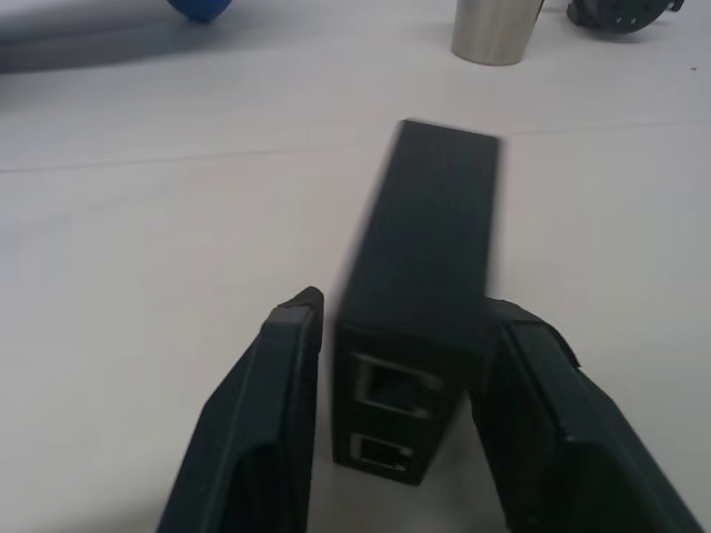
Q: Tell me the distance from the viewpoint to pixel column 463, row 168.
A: 8.9 cm.
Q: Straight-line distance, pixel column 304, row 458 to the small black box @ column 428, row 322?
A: 3.6 cm.
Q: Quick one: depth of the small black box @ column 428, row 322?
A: 6.4 cm.
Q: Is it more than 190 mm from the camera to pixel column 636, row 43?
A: Yes.
